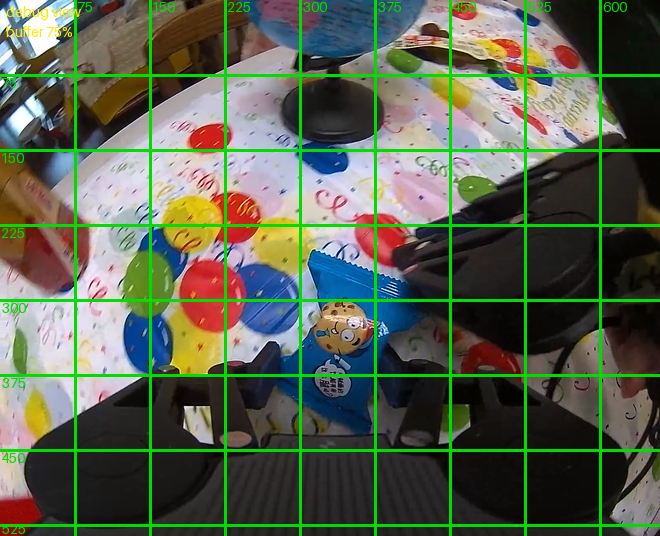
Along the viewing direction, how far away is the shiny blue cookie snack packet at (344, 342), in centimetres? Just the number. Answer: 13.6
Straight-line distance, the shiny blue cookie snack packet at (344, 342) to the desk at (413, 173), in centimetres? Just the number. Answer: 15.9
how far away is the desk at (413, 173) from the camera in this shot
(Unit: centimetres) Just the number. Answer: 23.2
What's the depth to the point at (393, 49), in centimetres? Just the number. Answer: 28.0
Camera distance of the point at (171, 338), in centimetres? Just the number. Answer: 17.9
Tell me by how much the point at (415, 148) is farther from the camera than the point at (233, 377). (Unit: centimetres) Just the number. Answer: 14.8
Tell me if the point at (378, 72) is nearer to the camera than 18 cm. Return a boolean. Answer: False
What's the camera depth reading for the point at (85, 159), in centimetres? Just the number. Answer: 25.2
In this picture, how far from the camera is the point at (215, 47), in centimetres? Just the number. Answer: 49.7
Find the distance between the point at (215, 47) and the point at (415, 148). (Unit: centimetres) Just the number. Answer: 55.3
